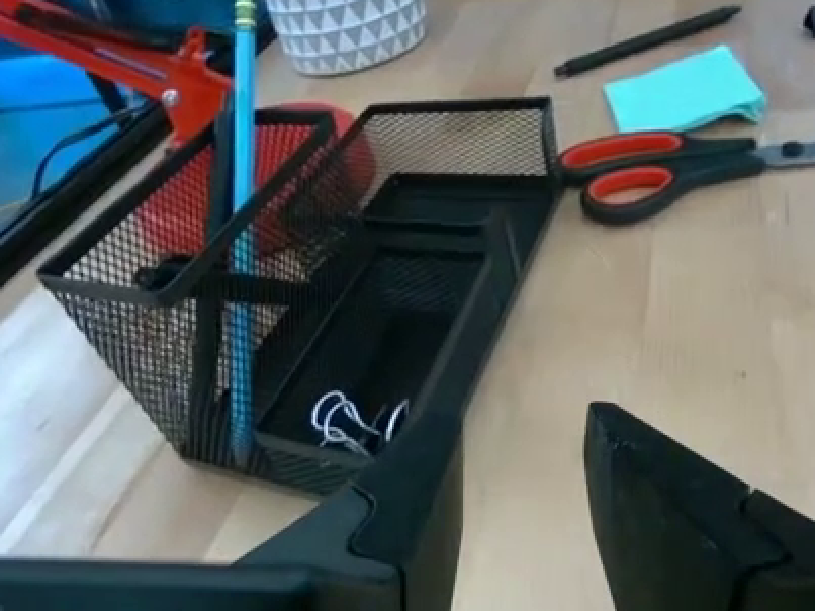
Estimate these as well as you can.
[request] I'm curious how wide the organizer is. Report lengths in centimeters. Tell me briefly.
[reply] The organizer: about 13.3 centimetres.
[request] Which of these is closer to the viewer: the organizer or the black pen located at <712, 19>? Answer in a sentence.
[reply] That's the organizer.
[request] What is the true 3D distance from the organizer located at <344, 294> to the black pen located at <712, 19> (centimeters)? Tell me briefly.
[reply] Roughly 36.2 centimetres in a straight line.
